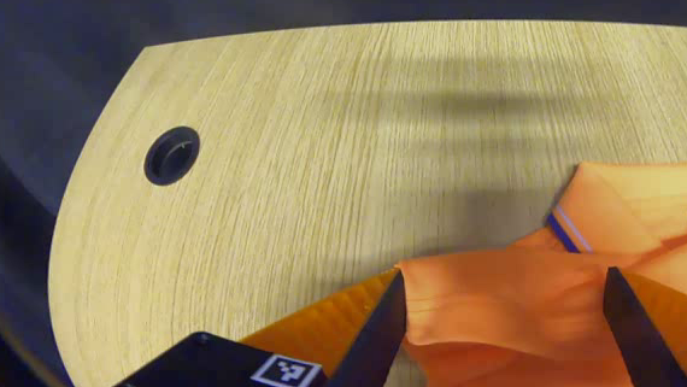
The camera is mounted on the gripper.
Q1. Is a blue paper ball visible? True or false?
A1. false

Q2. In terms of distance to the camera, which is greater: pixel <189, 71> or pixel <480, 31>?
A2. pixel <189, 71>

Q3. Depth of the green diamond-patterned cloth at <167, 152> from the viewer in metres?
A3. not in this picture

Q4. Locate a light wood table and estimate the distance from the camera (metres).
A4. <363, 159>, 0.246 m

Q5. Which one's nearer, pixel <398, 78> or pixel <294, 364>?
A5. pixel <294, 364>

